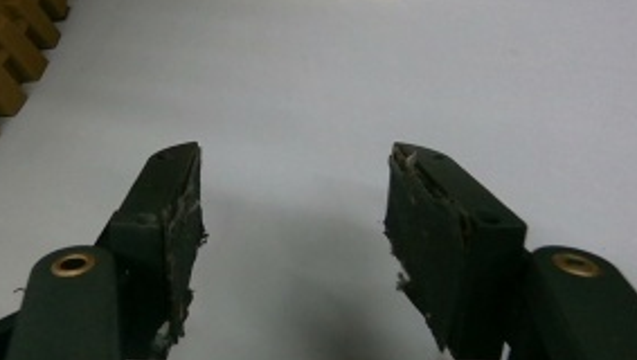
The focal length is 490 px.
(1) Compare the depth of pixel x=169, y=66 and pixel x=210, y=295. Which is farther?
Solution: Pixel x=169, y=66
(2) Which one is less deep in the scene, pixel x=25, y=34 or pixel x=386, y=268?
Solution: Pixel x=386, y=268
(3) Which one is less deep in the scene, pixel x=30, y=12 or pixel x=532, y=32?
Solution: Pixel x=30, y=12
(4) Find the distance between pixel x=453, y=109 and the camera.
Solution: Approx. 16.4 cm
